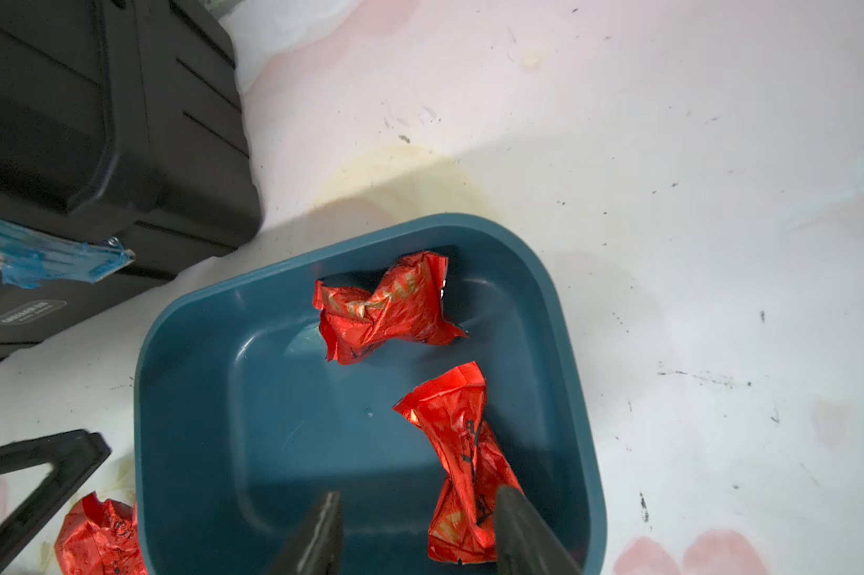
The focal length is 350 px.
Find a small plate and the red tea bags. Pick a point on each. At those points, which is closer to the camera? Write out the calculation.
Small plate: pixel (27, 312), depth ≈ 27.8 cm
Red tea bags: pixel (390, 308), depth ≈ 17.6 cm
Compare the depths: 17.6 < 27.8
Answer: red tea bags
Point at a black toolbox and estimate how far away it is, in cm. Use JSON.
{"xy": [79, 137], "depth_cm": 15.9}
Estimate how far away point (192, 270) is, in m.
0.298
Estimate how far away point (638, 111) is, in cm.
19.8
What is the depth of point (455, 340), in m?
0.215
